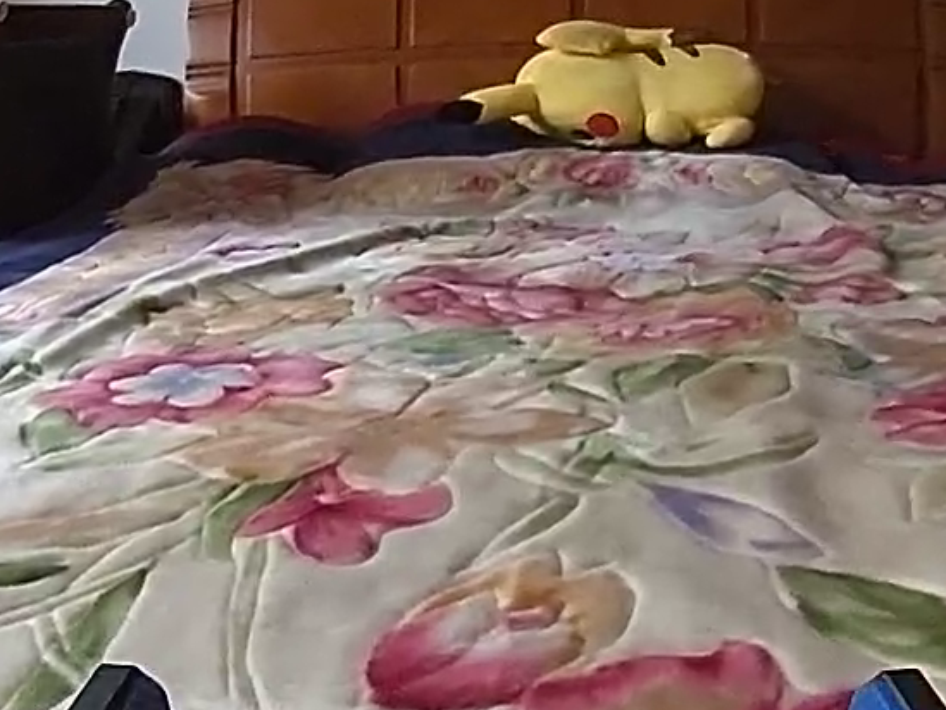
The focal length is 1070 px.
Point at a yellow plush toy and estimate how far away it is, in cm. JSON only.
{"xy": [617, 88], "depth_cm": 159.6}
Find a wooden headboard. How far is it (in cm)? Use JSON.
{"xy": [348, 11], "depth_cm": 182.0}
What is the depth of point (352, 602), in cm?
43.7
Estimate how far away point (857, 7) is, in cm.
173.0
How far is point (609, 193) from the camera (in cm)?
145.5
